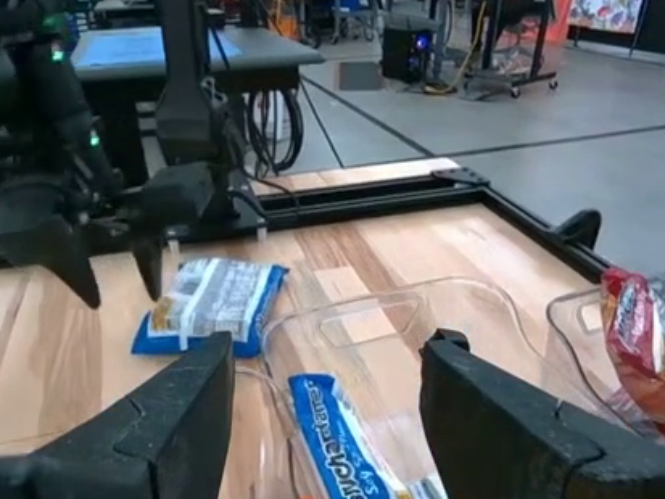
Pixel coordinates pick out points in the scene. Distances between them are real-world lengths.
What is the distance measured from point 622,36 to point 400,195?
5.053 m

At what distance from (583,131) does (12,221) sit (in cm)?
348.7

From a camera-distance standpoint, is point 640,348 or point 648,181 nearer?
point 640,348

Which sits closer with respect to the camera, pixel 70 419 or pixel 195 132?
pixel 70 419

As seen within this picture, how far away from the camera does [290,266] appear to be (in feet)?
1.872

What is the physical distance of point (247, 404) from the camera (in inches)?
15.52

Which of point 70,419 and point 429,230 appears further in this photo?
point 429,230

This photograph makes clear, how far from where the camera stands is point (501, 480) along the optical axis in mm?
71

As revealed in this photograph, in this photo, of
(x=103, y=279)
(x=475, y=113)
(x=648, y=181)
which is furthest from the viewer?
(x=475, y=113)

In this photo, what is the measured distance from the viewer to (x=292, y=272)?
0.561m

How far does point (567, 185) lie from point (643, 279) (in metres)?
2.416

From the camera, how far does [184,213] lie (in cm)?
34.4

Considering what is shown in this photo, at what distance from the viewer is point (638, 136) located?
127.61 inches

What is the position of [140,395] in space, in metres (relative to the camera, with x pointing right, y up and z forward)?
(-0.028, -0.021, 0.072)

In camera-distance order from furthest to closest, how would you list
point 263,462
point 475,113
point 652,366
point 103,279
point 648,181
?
point 475,113, point 648,181, point 103,279, point 263,462, point 652,366

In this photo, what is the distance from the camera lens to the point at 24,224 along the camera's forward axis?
289 mm

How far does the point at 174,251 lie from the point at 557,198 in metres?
2.189

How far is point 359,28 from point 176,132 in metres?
4.697

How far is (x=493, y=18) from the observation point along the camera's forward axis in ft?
13.066

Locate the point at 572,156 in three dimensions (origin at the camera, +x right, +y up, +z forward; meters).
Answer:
(1.267, 0.490, 2.904)

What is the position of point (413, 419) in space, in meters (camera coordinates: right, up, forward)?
(0.059, -0.126, 0.386)

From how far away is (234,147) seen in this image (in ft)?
1.977

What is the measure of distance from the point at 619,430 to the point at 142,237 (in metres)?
0.340
